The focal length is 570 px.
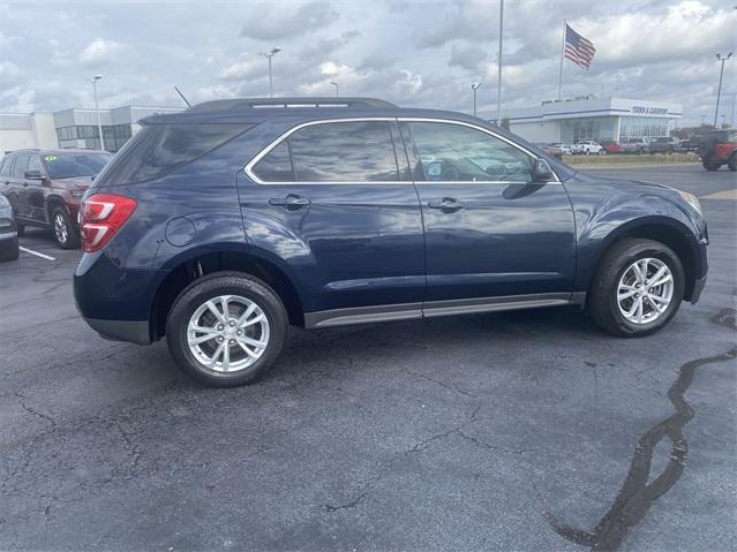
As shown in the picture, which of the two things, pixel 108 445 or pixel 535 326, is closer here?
pixel 108 445

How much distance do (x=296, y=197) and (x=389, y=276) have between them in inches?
32.6

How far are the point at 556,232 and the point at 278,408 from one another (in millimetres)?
2363

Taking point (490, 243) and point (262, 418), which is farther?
point (490, 243)

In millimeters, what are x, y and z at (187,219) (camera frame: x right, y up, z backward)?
(-1136, 355, -3587)

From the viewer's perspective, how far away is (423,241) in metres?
3.97

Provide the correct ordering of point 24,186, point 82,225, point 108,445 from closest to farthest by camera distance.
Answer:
1. point 108,445
2. point 82,225
3. point 24,186

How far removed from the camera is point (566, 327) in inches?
192

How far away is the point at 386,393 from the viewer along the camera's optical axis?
146 inches

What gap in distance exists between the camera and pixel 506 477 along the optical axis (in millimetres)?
2753

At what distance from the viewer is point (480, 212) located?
407 centimetres

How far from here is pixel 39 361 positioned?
4.42 metres

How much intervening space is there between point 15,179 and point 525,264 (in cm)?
1006

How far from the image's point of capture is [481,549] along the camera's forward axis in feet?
7.51

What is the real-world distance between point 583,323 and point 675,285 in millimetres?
786

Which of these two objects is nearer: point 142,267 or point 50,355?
point 142,267

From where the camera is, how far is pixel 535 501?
8.42 ft

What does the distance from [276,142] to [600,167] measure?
32741 millimetres

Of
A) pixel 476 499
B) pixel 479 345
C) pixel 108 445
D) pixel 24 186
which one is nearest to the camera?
pixel 476 499

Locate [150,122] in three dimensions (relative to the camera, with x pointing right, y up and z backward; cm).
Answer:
(-149, 105, -391)

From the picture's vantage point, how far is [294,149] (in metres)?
3.85

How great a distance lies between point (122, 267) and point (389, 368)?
1.92m

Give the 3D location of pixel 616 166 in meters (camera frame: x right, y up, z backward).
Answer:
(14.35, 6.34, -33.11)
